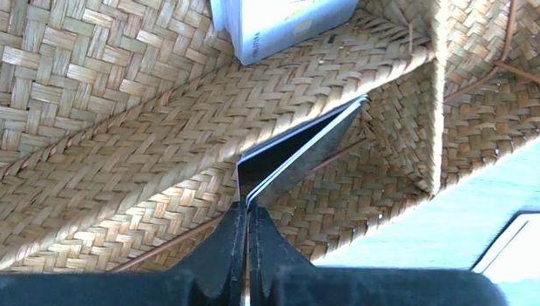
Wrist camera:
- What's the depth to the point at (138, 194)? Answer in a sentence.
- The point at (138, 194) lies at roughly 0.120 meters from the camera.
- What's the depth to the point at (266, 118)? Answer in a sentence.
- The point at (266, 118) lies at roughly 0.134 meters from the camera.
- What's the depth to the point at (72, 193)? Answer in a sentence.
- The point at (72, 193) lies at roughly 0.130 meters from the camera.
- What's the depth to the point at (101, 5)? Answer in a sentence.
- The point at (101, 5) lies at roughly 0.139 meters from the camera.
- What's the depth to the point at (197, 71)? Answer in a sentence.
- The point at (197, 71) lies at roughly 0.168 meters from the camera.
- What's the depth to the point at (396, 91)? Answer in a sentence.
- The point at (396, 91) lies at roughly 0.175 meters from the camera.
- Let me know the depth of the point at (480, 233). Answer in a sentence.
- The camera is separated from the point at (480, 233) by 0.373 meters.
